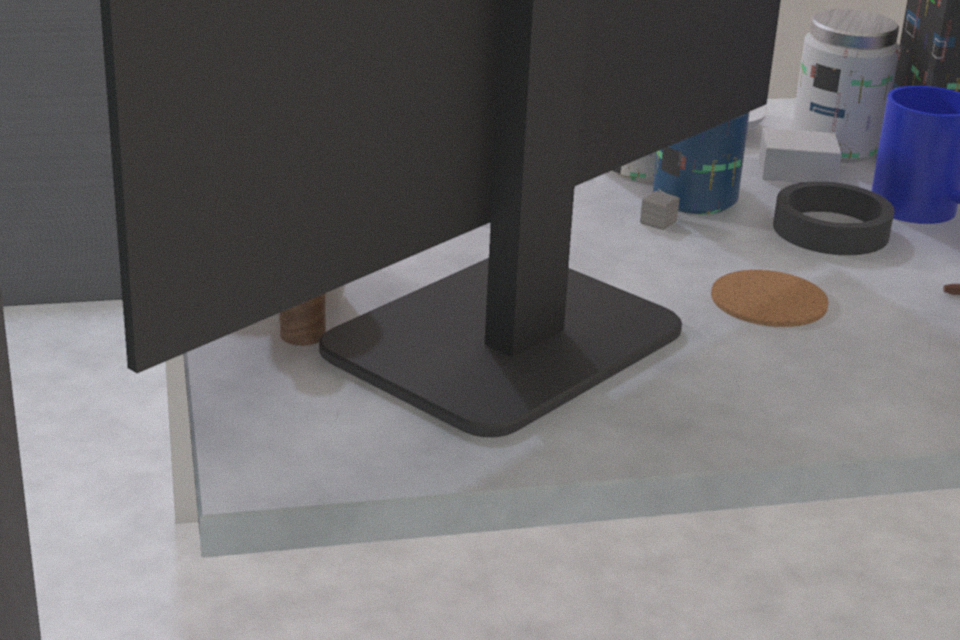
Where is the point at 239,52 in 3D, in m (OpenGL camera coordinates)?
(-0.124, 0.137, -0.793)

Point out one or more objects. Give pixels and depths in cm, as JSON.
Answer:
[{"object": "monitor", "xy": [401, 164], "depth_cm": 91.9}, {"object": "cube", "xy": [659, 210], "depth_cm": 124.3}]

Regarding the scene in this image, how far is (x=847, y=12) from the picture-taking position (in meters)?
1.40

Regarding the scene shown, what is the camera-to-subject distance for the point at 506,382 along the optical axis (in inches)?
39.44

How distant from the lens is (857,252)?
1.22 metres

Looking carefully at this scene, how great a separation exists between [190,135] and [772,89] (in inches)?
50.07

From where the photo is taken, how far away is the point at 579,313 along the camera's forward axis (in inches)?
42.99

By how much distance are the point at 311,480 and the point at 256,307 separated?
11.4cm

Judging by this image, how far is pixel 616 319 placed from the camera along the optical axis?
3.564 feet

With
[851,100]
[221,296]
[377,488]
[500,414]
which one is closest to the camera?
[221,296]

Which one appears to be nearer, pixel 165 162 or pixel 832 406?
pixel 165 162

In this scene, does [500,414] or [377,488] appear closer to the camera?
[377,488]

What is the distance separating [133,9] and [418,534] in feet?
1.15

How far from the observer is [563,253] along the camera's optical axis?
1035 millimetres

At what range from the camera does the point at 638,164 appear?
132.5cm

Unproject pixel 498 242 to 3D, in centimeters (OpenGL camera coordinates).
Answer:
(1.2, 5.0, -100.4)

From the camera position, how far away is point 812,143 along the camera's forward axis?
1.35 m

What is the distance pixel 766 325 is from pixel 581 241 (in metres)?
0.18
